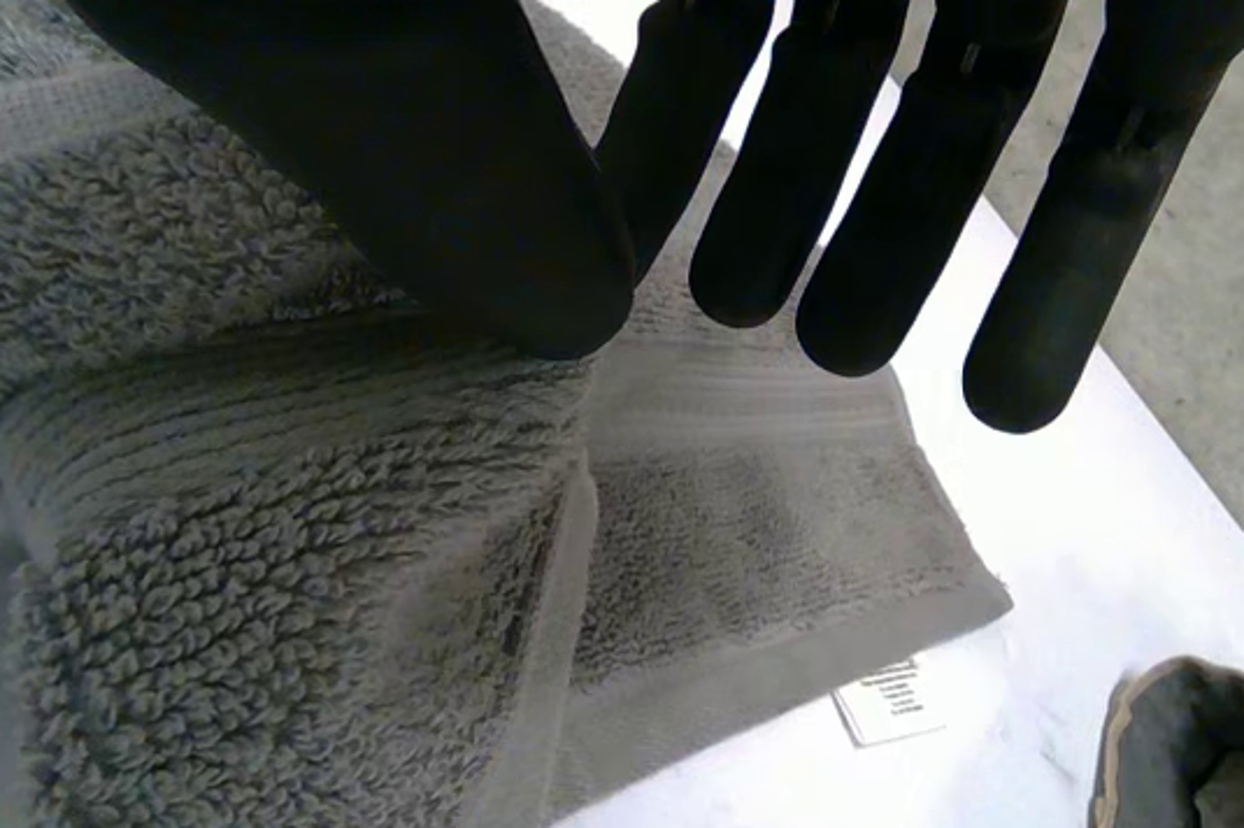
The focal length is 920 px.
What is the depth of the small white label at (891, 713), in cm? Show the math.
Actual size ~ 1.8 cm
Edge pixels: (877, 673), (900, 738)
Size in pixels = sqrt((900 - 877)**2 + (738 - 673)**2) = 69 px
Distance from the camera = focal length * actual size / size in pixels = 920 * 1.8 / 69 = 24.0 cm
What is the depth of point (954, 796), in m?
0.250
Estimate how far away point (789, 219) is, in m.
0.135
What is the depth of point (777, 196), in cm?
13.4
